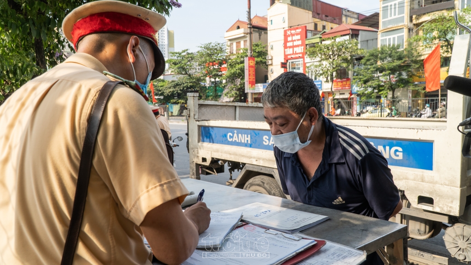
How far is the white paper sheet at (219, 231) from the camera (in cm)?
147.7
